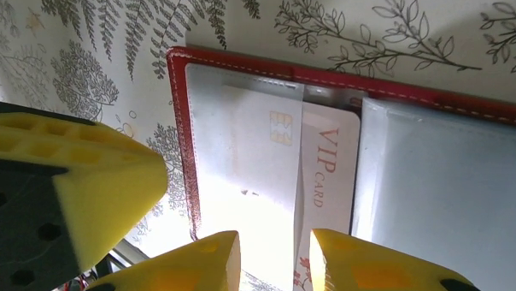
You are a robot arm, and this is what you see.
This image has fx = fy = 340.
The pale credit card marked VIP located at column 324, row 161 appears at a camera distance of 11.0 cm.
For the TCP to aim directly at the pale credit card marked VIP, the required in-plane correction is 1.6 cm to the right and 1.3 cm up.
